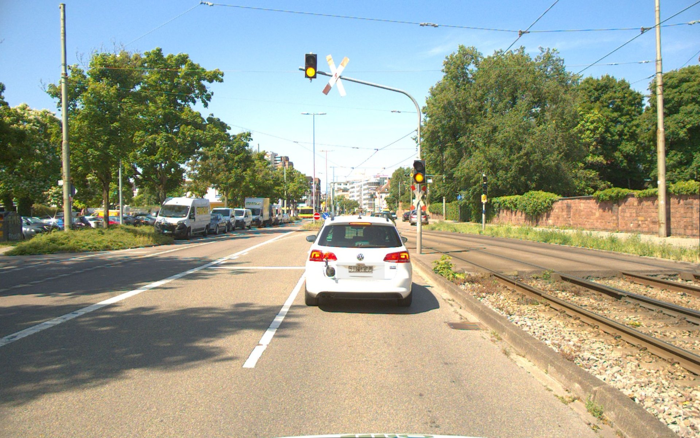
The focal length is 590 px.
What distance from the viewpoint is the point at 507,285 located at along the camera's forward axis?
41.5ft

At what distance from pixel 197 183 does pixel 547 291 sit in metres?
42.8

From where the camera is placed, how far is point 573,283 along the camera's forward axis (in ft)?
38.9

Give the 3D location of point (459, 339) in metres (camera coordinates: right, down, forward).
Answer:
(1.29, 1.47, 7.33)

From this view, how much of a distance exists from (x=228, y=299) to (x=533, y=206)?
38.1 meters

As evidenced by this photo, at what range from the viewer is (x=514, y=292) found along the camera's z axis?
1165 cm

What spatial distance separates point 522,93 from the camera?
58824 millimetres

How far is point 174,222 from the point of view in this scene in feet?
118

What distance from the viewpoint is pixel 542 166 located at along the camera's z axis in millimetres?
61253

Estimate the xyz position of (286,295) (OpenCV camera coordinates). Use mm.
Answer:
(-1285, 1407, 10898)

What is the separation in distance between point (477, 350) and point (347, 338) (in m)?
1.57

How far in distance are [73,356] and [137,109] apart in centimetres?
2718

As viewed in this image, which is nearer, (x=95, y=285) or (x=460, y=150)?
(x=95, y=285)

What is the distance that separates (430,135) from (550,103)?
13.9m

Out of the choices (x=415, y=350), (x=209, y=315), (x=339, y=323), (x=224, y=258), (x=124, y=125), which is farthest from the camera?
(x=124, y=125)

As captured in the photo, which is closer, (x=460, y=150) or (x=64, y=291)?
(x=64, y=291)

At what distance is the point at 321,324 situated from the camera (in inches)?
323

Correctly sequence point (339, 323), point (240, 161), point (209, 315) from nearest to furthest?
point (339, 323), point (209, 315), point (240, 161)

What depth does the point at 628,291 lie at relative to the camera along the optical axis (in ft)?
34.1

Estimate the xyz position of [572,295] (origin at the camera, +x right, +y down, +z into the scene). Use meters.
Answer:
(4.08, 1.44, 11.08)

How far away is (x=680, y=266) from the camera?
1458 centimetres

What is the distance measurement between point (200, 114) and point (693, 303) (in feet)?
111

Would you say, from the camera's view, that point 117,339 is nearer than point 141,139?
Yes
